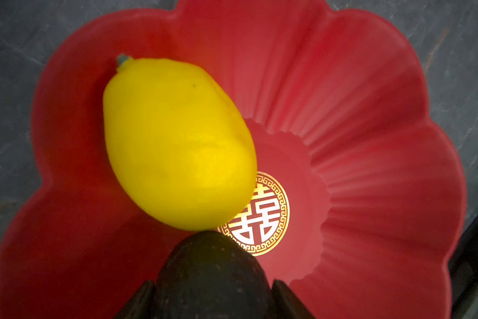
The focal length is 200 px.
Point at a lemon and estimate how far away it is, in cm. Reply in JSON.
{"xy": [180, 147], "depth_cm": 7.2}
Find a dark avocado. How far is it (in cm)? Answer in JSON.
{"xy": [213, 308], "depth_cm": 6.7}
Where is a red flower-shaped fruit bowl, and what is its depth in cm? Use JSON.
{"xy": [319, 74], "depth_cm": 12.8}
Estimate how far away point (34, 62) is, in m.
0.119
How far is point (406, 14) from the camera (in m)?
0.184
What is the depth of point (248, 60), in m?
0.121
